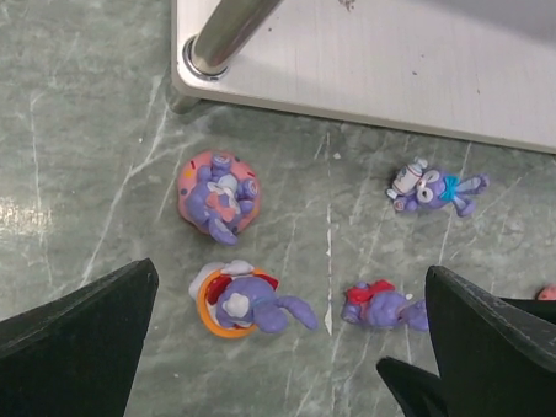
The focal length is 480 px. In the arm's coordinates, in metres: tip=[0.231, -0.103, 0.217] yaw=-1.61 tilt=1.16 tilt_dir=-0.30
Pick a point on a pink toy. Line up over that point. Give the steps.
Pink toy: pixel (219, 197)
Going straight down, the gripper lands at: (143, 294)
Offset right in the picture ≈ 0.032 m
Offset up in the picture ≈ 0.060 m
Picture right, in the arm's axes = (cos(yaw), sin(yaw)) = (cos(-1.61), sin(-1.61)) = (-0.039, -0.999)
Picture up, in the arm's axes = (-sin(yaw), cos(yaw)) = (0.999, -0.039)
Move = offset right × picture right + offset up × picture up = 0.032 × (-0.039, -0.999) + 0.060 × (0.999, -0.039) = (0.059, -0.034) m
Goal = tip + move = (0.231, -0.103) + (0.059, -0.034) = (0.290, -0.137) m
Length of the move = √(0.059² + (-0.034)²) = 0.068 m
Lined up already (within 0.02 m)? 0.068 ≥ 0.02, so no
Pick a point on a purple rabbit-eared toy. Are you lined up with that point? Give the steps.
Purple rabbit-eared toy: pixel (375, 304)
Going straight down, the gripper lands at: (143, 294)
Offset right in the picture ≈ 0.164 m
Offset up in the picture ≈ -0.004 m
Picture right, in the arm's axes = (cos(yaw), sin(yaw)) = (cos(-1.61), sin(-1.61)) = (-0.039, -0.999)
Picture up, in the arm's axes = (-sin(yaw), cos(yaw)) = (0.999, -0.039)
Move = offset right × picture right + offset up × picture up = 0.164 × (-0.039, -0.999) + (-0.004) × (0.999, -0.039) = (-0.010, -0.164) m
Goal = tip + move = (0.231, -0.103) + (-0.010, -0.164) = (0.221, -0.267) m
Length of the move = √((-0.010)² + (-0.164)²) = 0.164 m
Lined up (within 0.02 m)? 0.164 ≥ 0.02, so no
